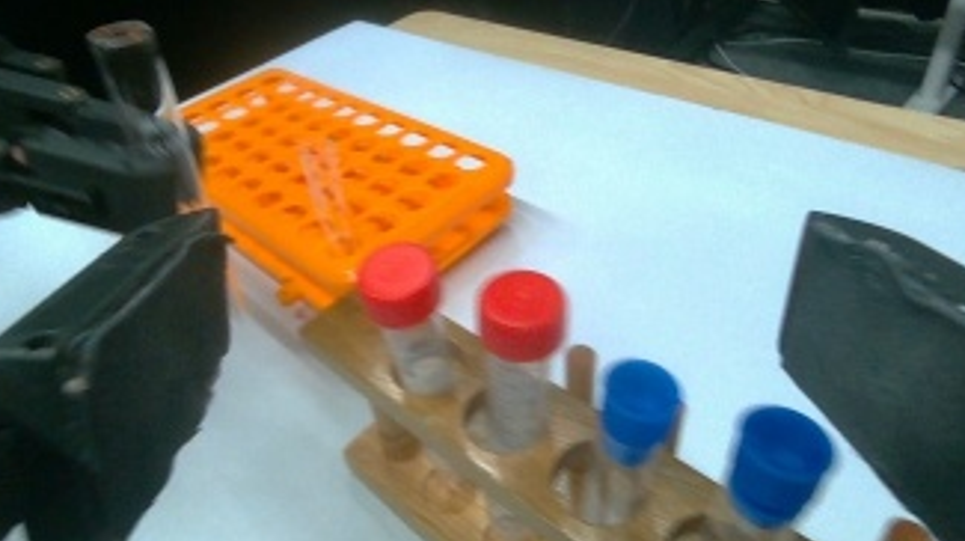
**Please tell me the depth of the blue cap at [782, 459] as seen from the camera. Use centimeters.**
11.5

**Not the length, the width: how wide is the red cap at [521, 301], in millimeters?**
18

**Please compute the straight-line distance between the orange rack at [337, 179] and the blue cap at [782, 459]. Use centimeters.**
20.6

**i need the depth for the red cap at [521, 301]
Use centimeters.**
14.6

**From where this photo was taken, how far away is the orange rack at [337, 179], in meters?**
0.282

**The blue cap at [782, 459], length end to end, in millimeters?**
22

